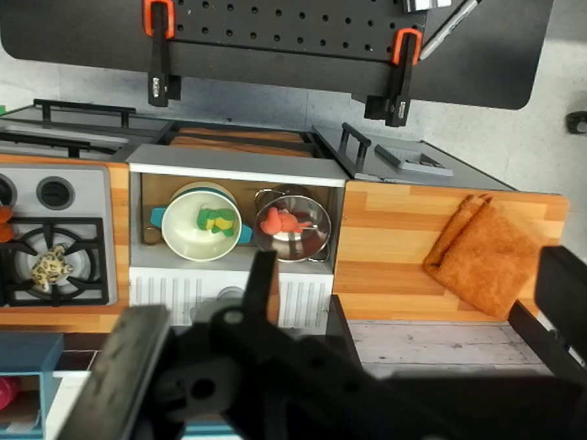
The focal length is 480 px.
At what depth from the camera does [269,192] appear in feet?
2.306

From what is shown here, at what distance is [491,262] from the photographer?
67.1 cm

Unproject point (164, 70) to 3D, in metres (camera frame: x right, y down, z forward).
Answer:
(-0.140, -0.163, 0.537)

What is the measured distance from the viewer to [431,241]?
70.9 centimetres

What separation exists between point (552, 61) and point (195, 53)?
3.925 ft

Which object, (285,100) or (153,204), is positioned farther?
(285,100)

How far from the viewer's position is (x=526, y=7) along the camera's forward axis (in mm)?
571

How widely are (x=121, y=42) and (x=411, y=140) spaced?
0.917 metres

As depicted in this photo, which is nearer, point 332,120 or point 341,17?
point 341,17

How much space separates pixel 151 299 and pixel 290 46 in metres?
0.374

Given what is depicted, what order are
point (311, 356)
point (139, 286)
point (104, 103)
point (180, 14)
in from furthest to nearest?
point (104, 103), point (139, 286), point (180, 14), point (311, 356)

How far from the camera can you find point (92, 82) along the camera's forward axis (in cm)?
126.1

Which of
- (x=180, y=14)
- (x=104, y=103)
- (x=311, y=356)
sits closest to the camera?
(x=311, y=356)

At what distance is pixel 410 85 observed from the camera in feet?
1.845

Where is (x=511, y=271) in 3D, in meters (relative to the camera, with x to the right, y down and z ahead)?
(0.316, 0.075, 0.671)

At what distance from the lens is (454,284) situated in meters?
0.690

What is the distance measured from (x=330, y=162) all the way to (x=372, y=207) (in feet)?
0.413

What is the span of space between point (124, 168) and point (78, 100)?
765 millimetres

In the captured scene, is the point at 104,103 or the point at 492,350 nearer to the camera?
the point at 492,350

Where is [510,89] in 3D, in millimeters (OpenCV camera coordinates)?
(284, -171, 603)

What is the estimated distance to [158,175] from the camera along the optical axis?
68.1cm

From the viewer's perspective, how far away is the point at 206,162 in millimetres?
664

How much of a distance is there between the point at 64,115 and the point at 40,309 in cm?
59.4
